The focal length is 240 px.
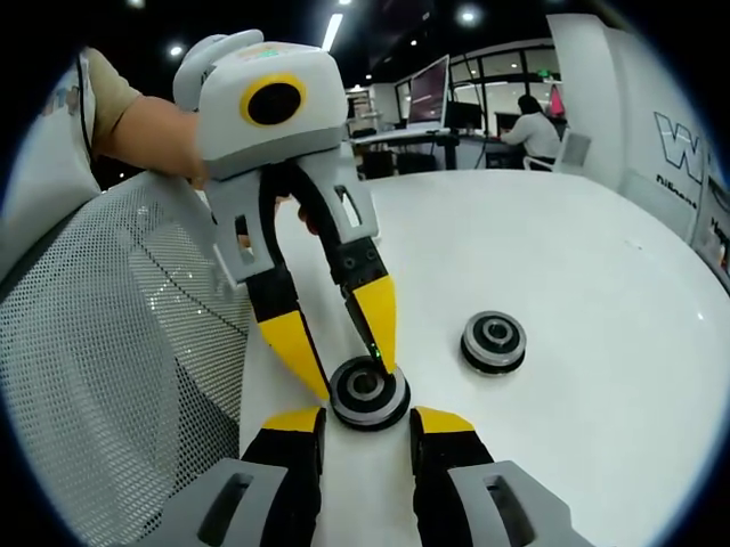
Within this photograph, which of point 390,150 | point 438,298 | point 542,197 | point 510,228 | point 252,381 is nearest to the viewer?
point 252,381

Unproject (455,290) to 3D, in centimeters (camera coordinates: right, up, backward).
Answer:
(7.5, -0.1, -19.7)

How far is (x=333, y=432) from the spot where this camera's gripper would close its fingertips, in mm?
30

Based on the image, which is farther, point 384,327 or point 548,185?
point 548,185

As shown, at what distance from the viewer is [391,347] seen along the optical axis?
4.55 inches

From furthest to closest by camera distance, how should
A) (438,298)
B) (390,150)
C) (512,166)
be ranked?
(390,150) → (512,166) → (438,298)

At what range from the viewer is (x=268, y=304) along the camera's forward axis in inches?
3.99

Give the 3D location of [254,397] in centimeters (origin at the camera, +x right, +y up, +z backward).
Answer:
(-7.5, -7.2, -13.7)

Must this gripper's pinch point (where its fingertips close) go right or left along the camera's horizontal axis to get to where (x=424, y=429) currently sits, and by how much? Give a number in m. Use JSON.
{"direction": "right", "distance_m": 0.019}

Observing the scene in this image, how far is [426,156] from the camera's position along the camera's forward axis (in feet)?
6.601

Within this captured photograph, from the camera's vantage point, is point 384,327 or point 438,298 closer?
point 384,327

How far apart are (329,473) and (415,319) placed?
12.1 centimetres

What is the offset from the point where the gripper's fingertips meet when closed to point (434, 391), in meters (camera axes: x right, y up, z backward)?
(0.035, 0.002, -0.004)

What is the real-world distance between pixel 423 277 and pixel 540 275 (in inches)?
4.79

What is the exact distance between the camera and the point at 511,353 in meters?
0.119

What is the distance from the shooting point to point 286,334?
0.102 m

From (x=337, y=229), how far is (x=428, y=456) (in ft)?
0.345

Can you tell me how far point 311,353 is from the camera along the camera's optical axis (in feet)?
0.341

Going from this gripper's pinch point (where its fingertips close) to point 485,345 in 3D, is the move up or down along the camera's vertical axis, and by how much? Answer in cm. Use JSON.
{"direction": "up", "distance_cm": 2.9}

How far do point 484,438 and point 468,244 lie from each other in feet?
0.682

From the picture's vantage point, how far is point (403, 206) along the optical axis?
365 mm

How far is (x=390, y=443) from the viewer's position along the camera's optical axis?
10.8 centimetres

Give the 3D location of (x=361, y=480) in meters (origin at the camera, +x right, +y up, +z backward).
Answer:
(-0.004, -0.096, -0.093)

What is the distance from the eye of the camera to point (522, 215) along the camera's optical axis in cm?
30.8

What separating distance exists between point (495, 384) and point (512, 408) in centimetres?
2.0
